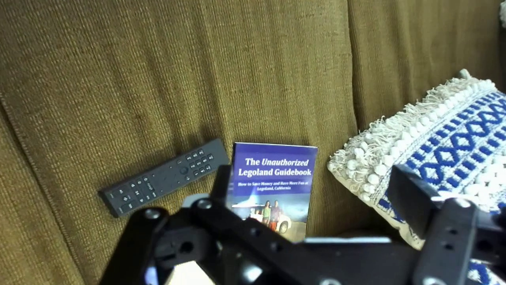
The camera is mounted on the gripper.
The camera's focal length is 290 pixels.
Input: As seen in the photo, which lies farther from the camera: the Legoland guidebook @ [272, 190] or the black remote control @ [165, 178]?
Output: Legoland guidebook
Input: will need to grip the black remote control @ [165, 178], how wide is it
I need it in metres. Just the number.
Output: 0.042
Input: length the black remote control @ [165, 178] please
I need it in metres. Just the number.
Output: 0.178
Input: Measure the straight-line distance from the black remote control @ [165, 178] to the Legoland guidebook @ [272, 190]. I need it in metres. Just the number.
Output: 0.182
